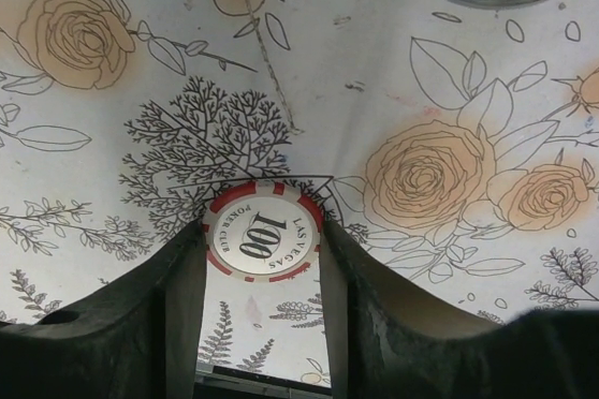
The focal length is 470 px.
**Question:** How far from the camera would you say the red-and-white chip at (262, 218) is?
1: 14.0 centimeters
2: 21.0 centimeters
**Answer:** 1

